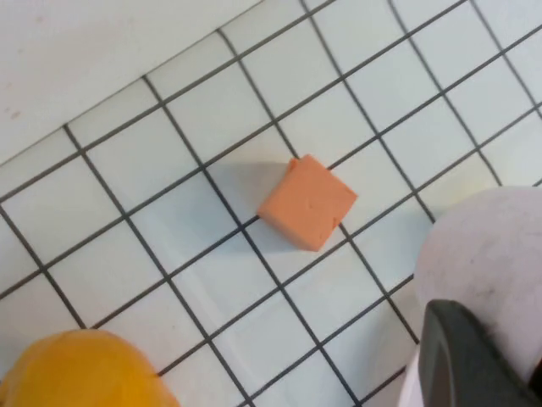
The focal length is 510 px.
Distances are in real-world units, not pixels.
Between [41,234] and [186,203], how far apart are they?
0.083 metres

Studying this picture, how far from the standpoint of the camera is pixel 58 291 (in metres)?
0.294

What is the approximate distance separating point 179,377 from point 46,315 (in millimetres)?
83

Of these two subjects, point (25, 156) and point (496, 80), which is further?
point (496, 80)

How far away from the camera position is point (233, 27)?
325 millimetres

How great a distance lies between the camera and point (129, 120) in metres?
0.311

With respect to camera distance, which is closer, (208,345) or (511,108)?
(208,345)

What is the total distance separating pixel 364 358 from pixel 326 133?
0.142 meters

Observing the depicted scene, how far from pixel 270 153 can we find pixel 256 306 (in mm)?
95

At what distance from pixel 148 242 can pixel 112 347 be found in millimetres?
87

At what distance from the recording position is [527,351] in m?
0.092

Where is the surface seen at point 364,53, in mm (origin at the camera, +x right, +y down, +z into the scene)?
(60, -101, 337)

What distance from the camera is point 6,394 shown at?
0.223 meters

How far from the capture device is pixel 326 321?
318 mm

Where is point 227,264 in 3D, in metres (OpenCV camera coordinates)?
(-0.028, 0.034, 0.312)

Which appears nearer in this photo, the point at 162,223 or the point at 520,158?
the point at 162,223

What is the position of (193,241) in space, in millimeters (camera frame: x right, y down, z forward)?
(-48, 20, 310)

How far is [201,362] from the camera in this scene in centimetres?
30.4

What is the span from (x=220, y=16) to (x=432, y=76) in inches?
5.65

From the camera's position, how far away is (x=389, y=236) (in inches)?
12.92

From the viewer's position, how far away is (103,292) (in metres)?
0.298
